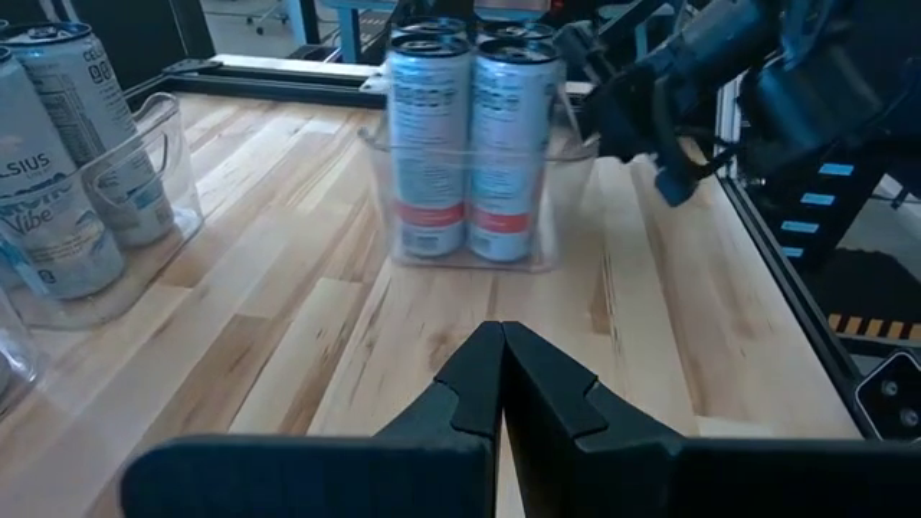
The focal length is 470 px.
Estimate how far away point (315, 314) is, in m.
0.328
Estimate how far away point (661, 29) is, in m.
0.539
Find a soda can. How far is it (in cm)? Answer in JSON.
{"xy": [515, 69], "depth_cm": 28.6}
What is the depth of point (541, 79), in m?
0.292
